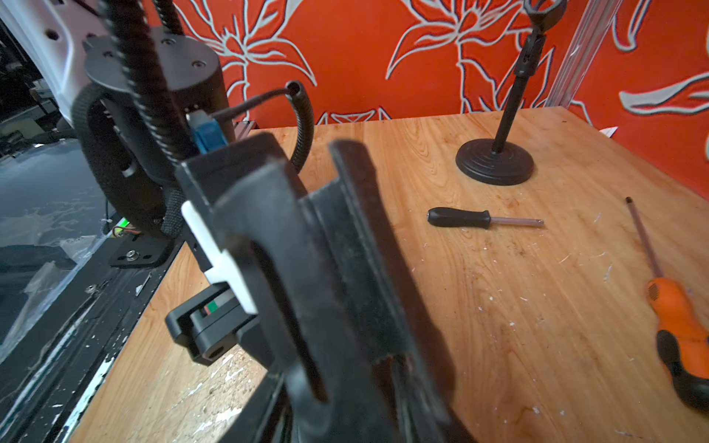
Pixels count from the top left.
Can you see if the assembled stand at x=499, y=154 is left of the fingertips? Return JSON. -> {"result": false}
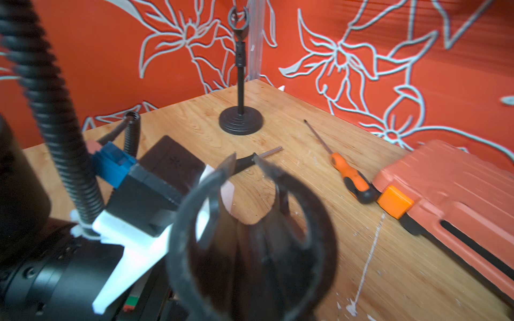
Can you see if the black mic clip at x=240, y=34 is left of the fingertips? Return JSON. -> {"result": true}
